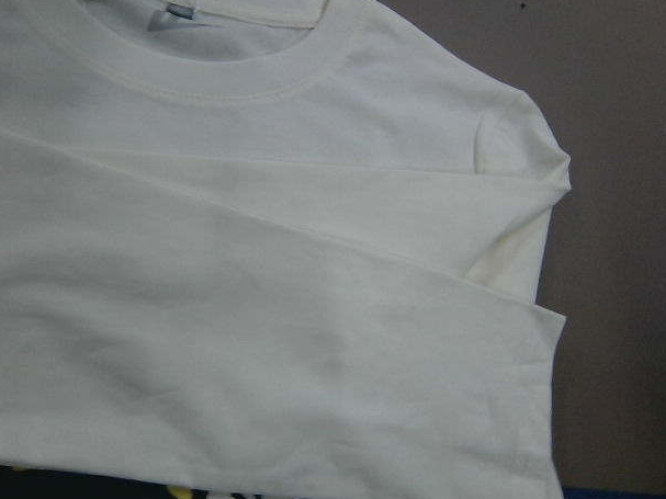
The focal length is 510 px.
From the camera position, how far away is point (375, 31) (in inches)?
12.39

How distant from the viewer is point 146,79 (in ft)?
0.862

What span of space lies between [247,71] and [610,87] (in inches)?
10.15

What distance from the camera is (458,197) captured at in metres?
0.298

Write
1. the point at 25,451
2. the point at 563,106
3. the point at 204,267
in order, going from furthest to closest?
the point at 563,106
the point at 204,267
the point at 25,451

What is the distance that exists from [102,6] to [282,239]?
15.4 cm

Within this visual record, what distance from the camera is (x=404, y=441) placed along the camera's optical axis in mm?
246

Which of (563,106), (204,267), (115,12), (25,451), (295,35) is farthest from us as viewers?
(563,106)

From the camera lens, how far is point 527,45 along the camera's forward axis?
0.349 meters

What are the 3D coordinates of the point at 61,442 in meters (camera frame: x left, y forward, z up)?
(0.110, 0.206, -0.078)

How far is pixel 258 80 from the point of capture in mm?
282

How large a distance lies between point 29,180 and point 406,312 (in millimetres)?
191

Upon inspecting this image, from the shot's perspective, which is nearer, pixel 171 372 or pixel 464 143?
pixel 171 372

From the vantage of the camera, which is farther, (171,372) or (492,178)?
(492,178)

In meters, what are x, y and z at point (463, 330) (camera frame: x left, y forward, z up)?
(-0.070, 0.275, -0.044)

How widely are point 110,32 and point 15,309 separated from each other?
0.147 m

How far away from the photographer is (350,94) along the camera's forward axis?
0.297 metres

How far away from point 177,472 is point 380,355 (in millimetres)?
106

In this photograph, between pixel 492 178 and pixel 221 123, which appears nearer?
pixel 221 123

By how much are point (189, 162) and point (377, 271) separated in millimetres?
112

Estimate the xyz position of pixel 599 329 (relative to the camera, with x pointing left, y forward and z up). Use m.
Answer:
(-0.158, 0.301, -0.047)

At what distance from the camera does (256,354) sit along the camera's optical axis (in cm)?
23.9

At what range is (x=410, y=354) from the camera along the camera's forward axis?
0.261 m
